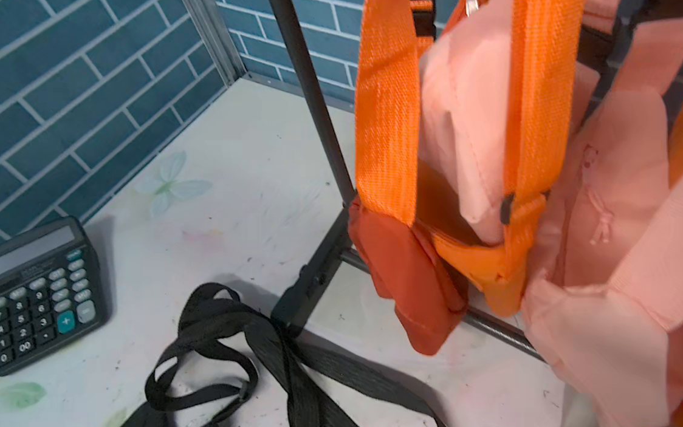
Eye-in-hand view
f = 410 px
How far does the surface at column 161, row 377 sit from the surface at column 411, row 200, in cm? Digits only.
33.7
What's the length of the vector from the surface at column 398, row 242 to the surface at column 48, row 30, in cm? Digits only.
53.8
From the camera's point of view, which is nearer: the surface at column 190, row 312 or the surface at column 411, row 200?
surface at column 411, row 200
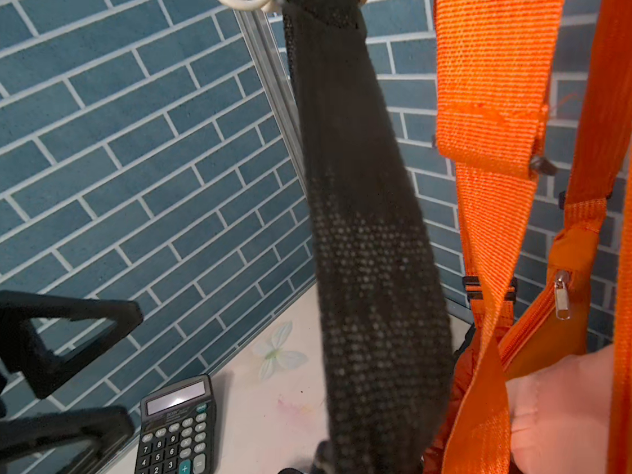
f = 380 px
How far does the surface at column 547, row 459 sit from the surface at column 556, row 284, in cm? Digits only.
15.3
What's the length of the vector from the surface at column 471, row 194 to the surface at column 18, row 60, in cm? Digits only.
52.5
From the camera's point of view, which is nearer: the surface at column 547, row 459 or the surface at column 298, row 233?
surface at column 547, row 459
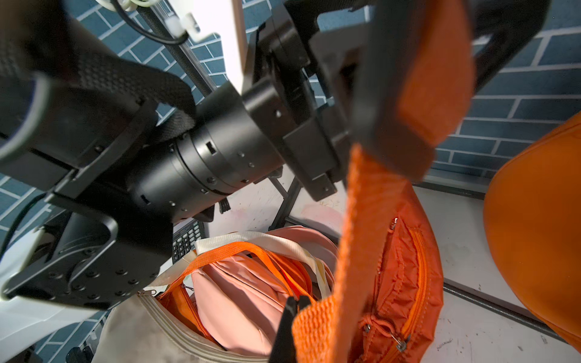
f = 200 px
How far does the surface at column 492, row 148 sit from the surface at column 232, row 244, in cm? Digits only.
52.5
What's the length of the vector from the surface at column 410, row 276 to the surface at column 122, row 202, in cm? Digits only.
27.6
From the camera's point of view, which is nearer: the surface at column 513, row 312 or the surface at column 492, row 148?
surface at column 513, row 312
